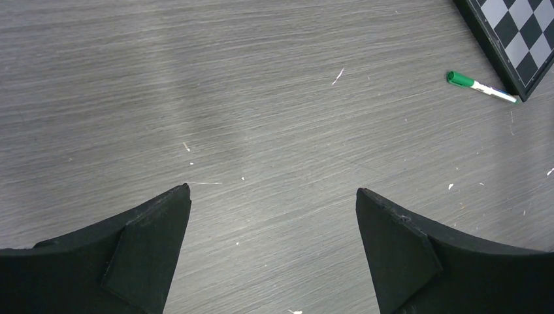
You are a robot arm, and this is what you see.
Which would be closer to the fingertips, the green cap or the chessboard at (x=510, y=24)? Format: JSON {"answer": "green cap"}
